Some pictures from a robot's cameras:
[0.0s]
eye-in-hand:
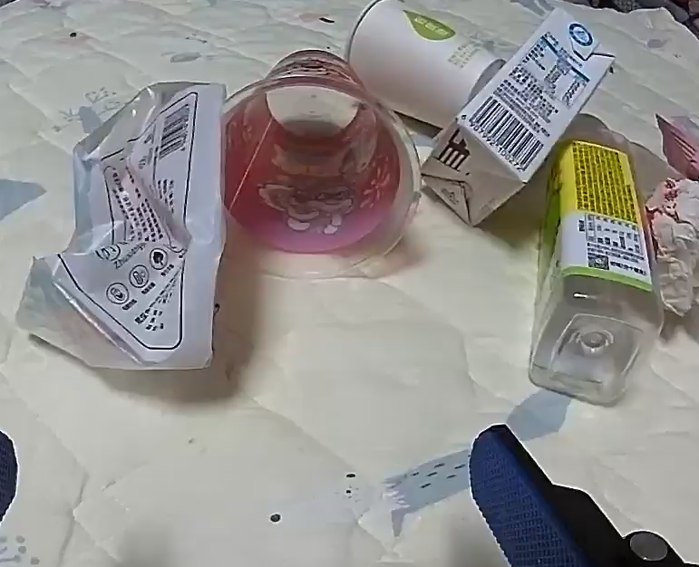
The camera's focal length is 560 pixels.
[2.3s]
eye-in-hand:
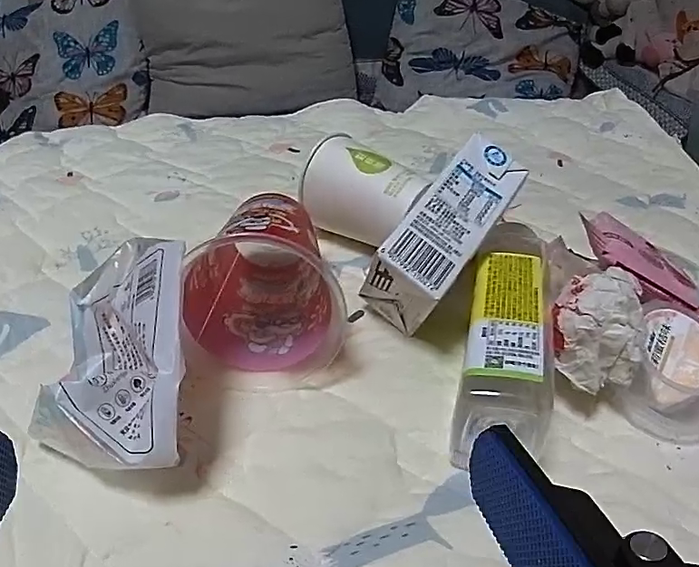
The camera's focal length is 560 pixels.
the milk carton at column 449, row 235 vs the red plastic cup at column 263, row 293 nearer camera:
the milk carton
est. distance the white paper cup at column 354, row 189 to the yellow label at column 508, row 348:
6.4 in
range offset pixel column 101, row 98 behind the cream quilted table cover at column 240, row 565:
47.8 in
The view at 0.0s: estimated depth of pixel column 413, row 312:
9.4 in
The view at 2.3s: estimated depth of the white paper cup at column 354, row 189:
14.3 in
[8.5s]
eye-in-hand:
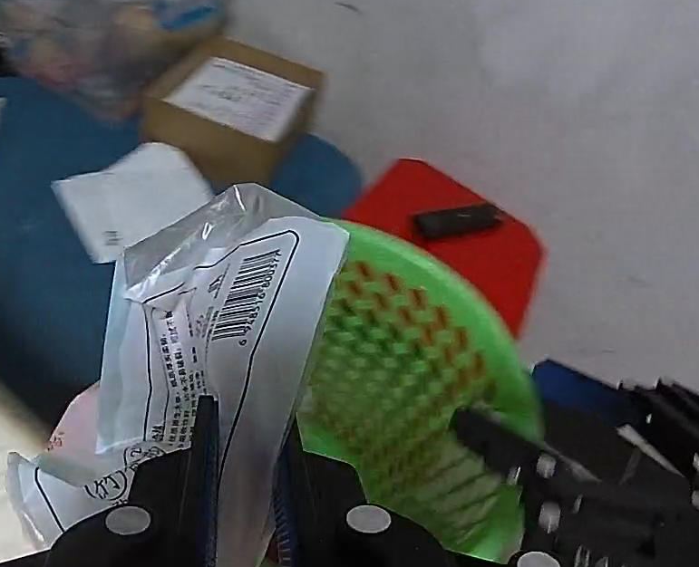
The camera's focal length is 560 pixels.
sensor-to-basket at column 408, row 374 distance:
18.2 in
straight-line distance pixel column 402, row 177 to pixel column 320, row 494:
29.7 in
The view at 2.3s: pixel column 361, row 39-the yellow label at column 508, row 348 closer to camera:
the yellow label at column 508, row 348
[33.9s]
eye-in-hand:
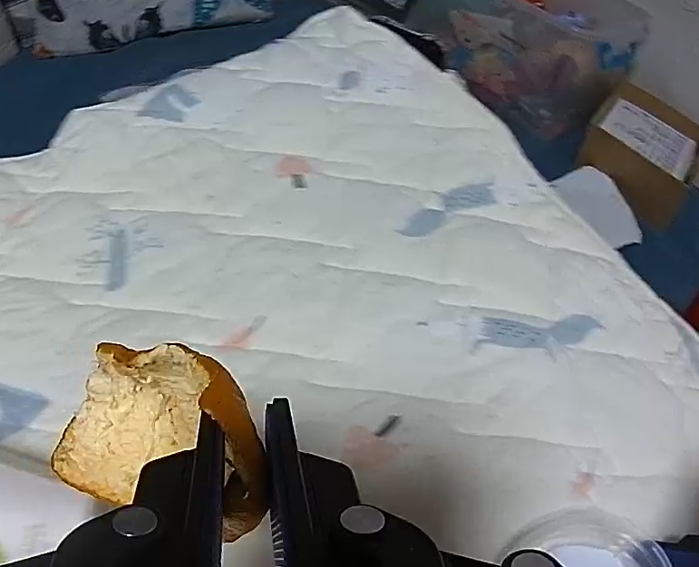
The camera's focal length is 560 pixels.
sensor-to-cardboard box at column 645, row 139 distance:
37.1 in
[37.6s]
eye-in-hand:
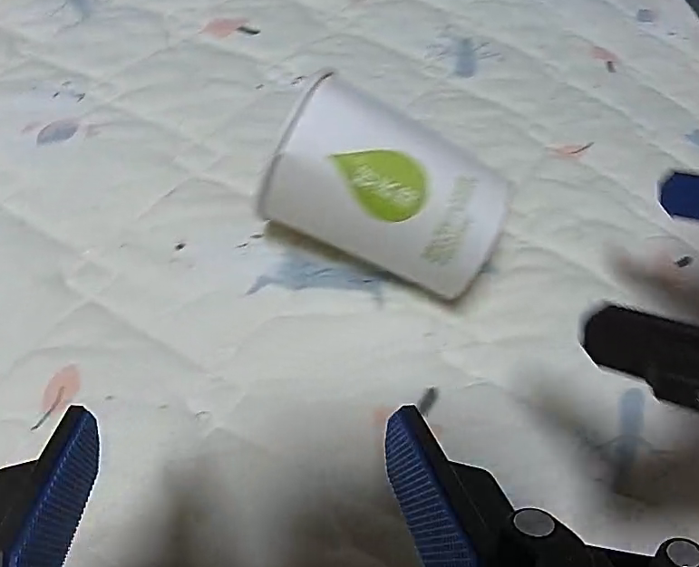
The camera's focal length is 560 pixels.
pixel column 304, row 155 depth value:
7.3 in
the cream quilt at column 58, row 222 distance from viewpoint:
8.8 in
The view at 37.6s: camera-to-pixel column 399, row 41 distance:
13.4 in
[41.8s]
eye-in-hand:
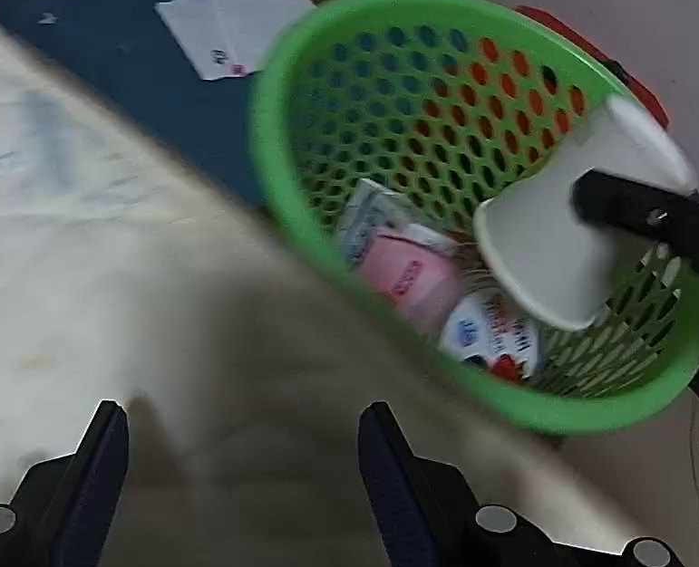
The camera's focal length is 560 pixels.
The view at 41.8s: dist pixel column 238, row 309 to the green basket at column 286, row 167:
3.5 in
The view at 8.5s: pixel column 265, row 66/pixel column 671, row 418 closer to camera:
pixel column 671, row 418
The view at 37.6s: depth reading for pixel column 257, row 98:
11.2 in
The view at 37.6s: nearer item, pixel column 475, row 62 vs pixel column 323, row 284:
pixel column 323, row 284
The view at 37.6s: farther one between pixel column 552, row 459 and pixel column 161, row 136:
pixel column 161, row 136
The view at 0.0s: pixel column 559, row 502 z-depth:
3.4 in
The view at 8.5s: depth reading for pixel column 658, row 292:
34.6 in
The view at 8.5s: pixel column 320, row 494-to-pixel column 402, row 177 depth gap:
28.5 in
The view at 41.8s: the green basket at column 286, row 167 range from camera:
8.6 in
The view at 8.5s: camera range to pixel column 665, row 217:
31.8 in
